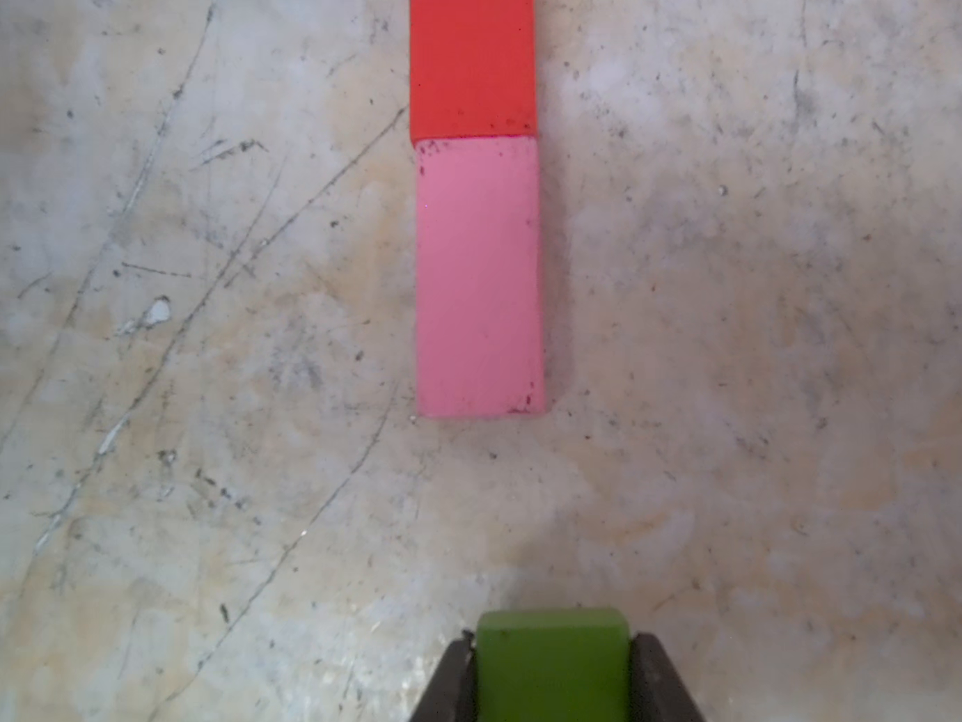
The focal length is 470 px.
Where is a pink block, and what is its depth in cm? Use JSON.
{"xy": [477, 216], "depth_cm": 10.8}
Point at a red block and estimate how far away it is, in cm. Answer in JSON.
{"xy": [472, 39], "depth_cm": 11.0}
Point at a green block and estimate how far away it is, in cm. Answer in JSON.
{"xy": [551, 656], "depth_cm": 8.6}
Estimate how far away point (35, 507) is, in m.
0.12
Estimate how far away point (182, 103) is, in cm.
12.6
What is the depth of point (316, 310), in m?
0.12
